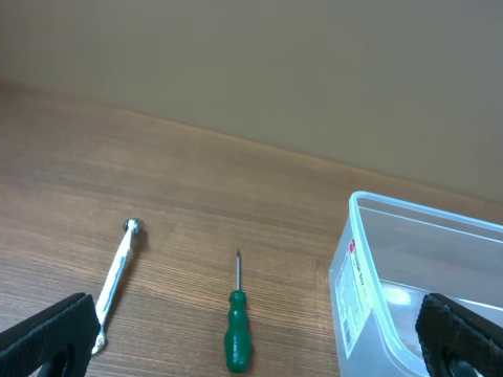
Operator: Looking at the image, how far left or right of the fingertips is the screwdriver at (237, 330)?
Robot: 1.8 centimetres left
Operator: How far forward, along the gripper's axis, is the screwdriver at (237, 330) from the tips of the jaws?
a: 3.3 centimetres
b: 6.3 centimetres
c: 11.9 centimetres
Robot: c
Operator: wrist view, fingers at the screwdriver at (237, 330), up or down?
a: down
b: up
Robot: a
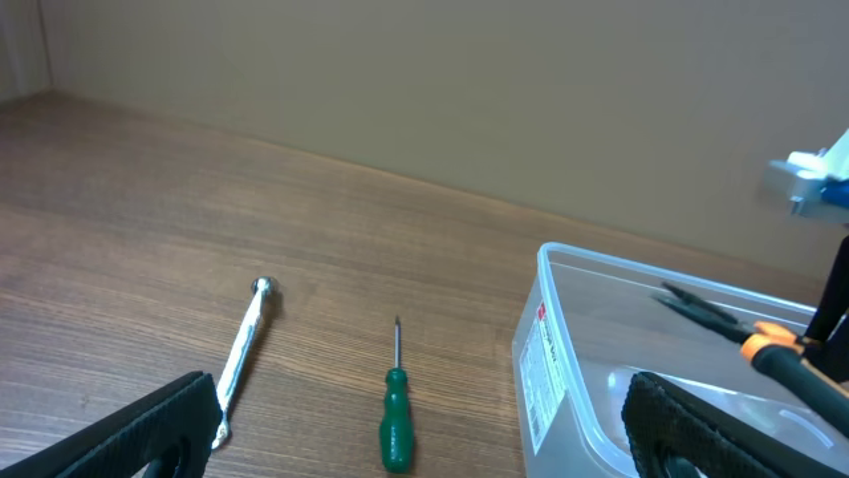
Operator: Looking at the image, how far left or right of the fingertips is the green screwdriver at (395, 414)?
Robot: 1.9 centimetres left
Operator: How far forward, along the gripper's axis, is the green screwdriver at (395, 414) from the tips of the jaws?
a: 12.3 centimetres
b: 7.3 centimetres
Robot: a
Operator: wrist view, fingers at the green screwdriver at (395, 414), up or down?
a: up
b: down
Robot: b
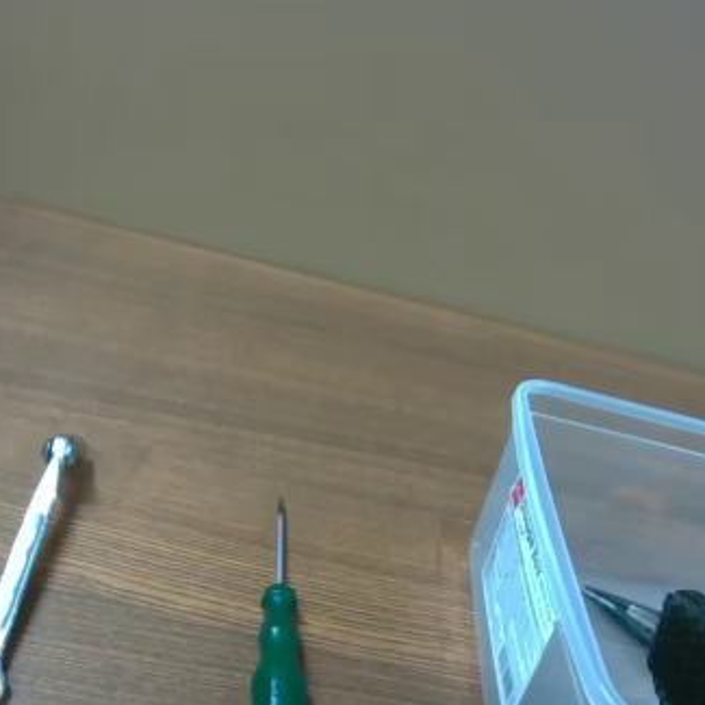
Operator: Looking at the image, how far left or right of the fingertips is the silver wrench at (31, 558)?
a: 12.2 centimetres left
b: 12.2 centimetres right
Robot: a
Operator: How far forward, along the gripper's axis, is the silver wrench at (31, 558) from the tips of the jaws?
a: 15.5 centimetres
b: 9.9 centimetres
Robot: a
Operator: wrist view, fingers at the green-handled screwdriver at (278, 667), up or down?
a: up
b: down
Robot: b
